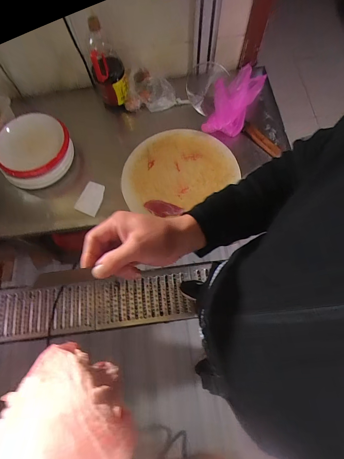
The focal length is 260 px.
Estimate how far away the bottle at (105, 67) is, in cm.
85.0
